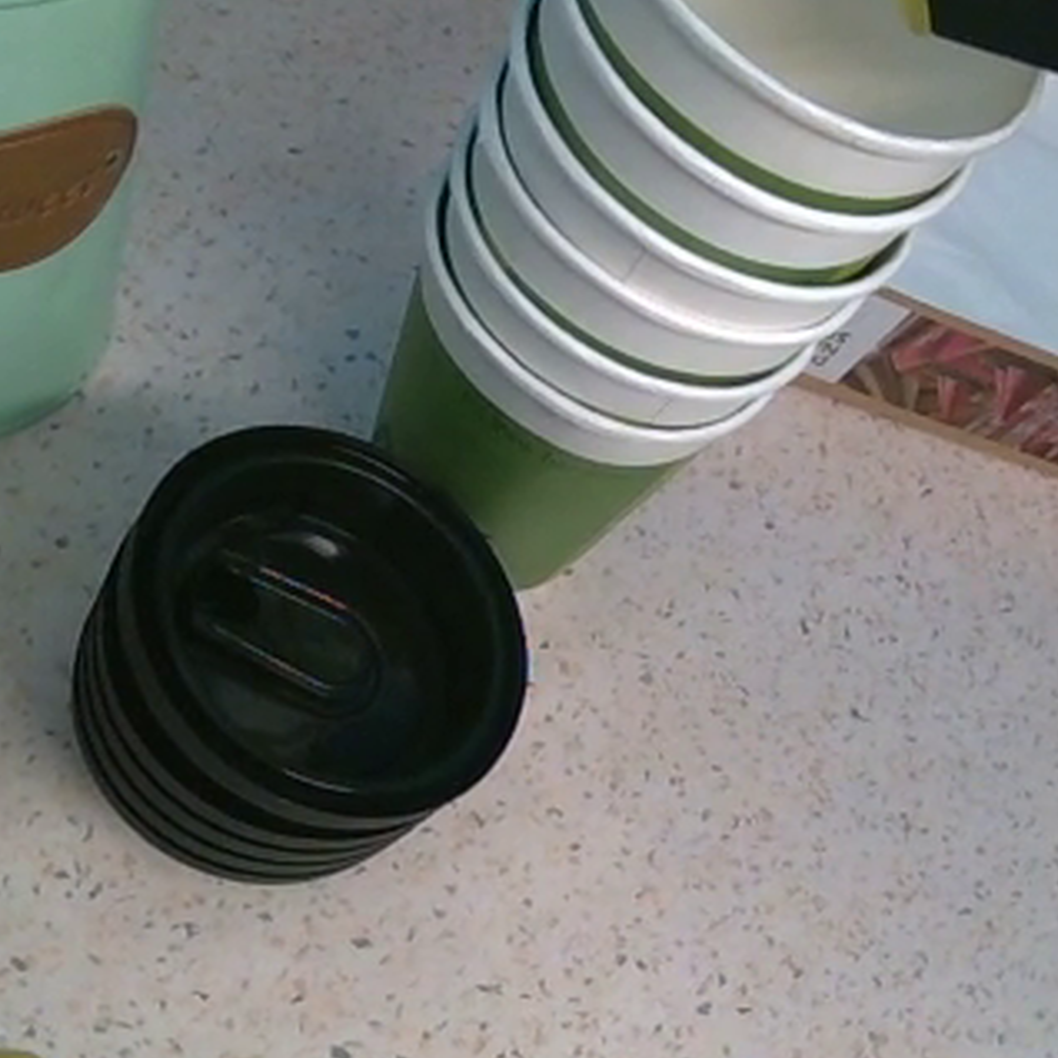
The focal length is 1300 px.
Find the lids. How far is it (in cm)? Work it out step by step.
Position in the image: (301, 653)
Endpoints: (164, 851), (425, 486)
Apparent span = sqrt((425 - 164)**2 + (851 - 486)**2) = 449 px
True span ~ 9.8 cm
Distance = focal length * true span / apparent span = 1300 * 9.8 / 449 = 28.4 cm
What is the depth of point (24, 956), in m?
0.28
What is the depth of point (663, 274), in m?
0.24
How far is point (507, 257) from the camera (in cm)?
25.4
